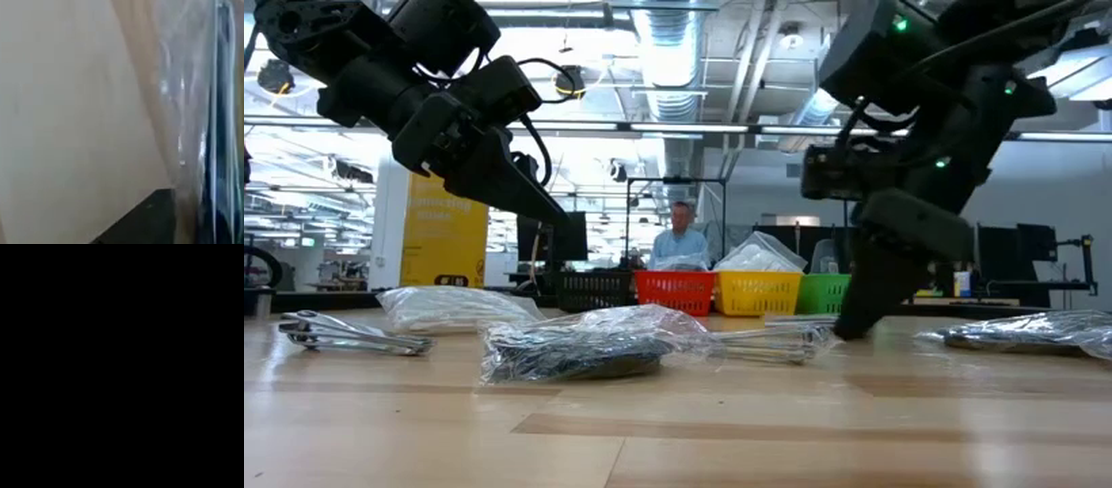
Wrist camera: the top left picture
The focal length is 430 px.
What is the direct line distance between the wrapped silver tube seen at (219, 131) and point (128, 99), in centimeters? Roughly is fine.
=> It's about 2 cm.
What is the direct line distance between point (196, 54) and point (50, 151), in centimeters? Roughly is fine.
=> It's about 4 cm.
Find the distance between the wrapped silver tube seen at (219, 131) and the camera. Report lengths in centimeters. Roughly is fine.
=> It's roughly 9 cm from the lens.
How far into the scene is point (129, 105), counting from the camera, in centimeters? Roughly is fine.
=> 9 cm from the camera.
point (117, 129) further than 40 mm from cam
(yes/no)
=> Yes
